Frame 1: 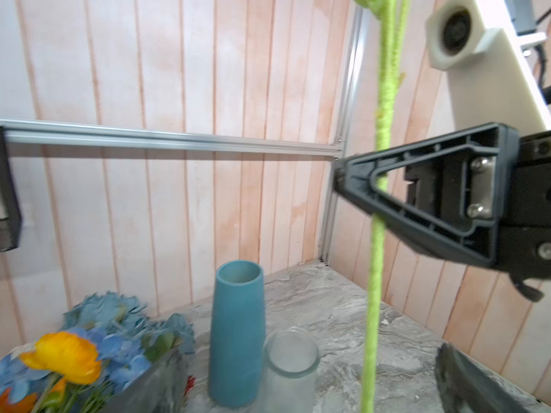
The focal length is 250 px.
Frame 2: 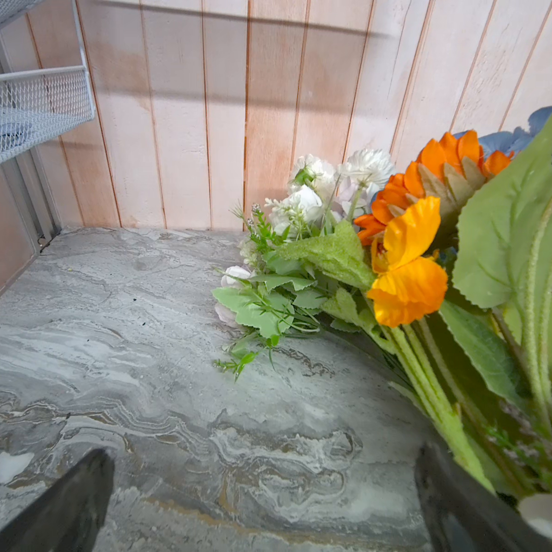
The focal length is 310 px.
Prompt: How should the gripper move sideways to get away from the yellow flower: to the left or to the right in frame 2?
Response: left

